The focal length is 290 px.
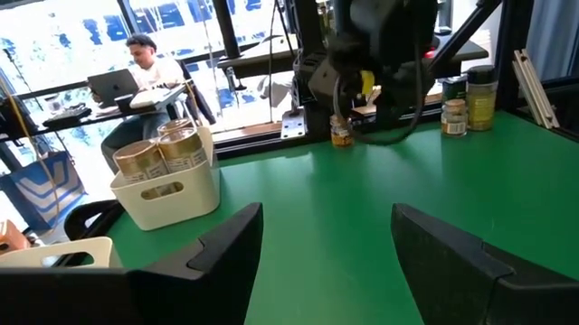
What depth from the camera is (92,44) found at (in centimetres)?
285.4

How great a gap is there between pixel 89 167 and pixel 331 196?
10.269ft

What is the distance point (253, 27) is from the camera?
3.008 m

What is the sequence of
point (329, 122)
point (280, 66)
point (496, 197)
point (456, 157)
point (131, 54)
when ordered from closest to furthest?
point (496, 197)
point (456, 157)
point (329, 122)
point (280, 66)
point (131, 54)

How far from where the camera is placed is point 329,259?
317mm

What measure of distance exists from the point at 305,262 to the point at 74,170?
9.665 ft

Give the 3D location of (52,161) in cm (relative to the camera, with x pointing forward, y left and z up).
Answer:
(238.9, 198.0, 3.4)

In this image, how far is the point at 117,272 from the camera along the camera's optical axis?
36mm

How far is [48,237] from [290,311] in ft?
8.709

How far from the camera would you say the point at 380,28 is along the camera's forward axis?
25.9 centimetres

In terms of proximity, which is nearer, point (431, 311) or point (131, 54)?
point (431, 311)

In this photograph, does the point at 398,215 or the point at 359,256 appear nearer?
the point at 398,215

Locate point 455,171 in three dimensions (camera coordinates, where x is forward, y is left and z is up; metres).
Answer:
(0.417, -0.234, -0.008)

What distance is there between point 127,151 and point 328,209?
29.5 cm

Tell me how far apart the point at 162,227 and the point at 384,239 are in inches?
12.34

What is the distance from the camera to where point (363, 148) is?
1.742 feet

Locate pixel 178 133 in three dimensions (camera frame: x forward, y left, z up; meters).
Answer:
(0.437, 0.170, 0.048)

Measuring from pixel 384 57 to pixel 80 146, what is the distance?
10.837 feet

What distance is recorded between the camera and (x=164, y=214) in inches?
16.59

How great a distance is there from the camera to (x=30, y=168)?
2238 millimetres

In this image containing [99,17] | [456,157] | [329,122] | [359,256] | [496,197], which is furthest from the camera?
[99,17]

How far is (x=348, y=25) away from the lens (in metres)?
0.329

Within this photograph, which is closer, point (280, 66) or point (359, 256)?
point (359, 256)
